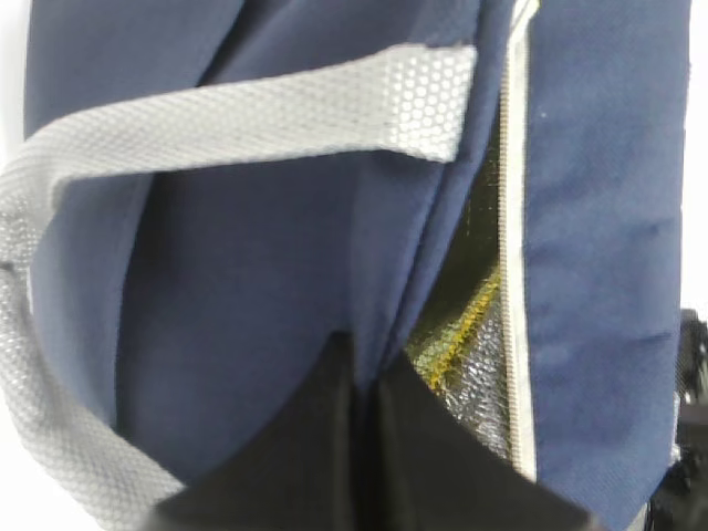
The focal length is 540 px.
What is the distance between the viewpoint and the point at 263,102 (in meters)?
0.111

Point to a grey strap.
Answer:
(245, 123)

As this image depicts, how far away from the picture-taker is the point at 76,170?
13.5 cm

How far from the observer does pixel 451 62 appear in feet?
0.333

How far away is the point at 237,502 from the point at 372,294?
0.061 m

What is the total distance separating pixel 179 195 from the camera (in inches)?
5.66

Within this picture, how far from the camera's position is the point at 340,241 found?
12.7cm

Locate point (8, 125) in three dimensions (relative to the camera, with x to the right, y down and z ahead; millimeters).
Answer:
(-151, -53, 239)

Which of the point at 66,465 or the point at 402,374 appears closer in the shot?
the point at 402,374

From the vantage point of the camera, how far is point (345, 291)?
12.4 cm

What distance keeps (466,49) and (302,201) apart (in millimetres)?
51

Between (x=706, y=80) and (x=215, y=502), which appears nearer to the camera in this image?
(x=215, y=502)

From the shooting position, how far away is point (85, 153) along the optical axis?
13.2 centimetres

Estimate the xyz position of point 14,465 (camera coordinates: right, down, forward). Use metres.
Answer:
(-0.171, 0.110, 0.276)

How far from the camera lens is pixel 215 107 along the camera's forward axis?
0.115 m

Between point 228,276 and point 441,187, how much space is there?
0.062m

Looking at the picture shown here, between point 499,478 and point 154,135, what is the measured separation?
0.099 meters
